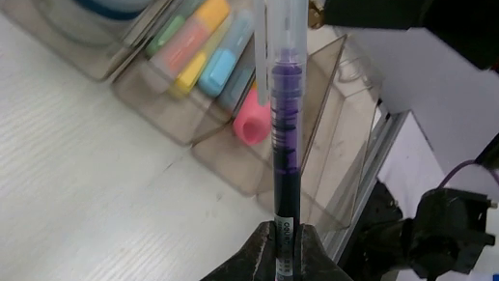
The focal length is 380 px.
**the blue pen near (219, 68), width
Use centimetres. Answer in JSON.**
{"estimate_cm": 2.1}

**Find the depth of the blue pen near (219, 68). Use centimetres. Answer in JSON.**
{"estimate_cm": 34.6}

